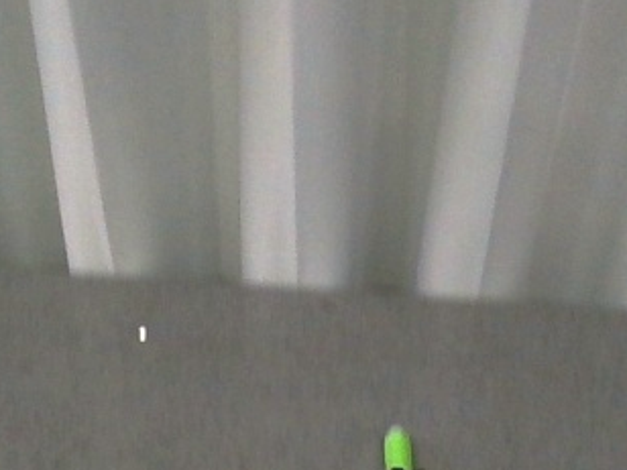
### The spot at (188, 257) from the spot at (82, 432), distance, in mm? Just the number.
236

### Okay, the spot at (367, 141) versus the spot at (82, 432): which one's closer to the camera?
spot at (82, 432)

### Give the 3D distance separating the spot at (528, 365) and the spot at (611, 153). Report lengths in mm. Just the number.
189

### Now find how far the spot at (290, 232) is from the spot at (367, 141). Report lengths in mm. Just the number.
92

### is the camera less than 1100 mm away from the spot at (611, 153)
Write 1 for yes and 0 for no.
1

### Which is nearer to the camera, would you say: the spot at (400, 389) or the spot at (188, 257)?
spot at (400, 389)

### Checking: how far is the spot at (528, 365) from my camera right now, in mm? Just the number.
579

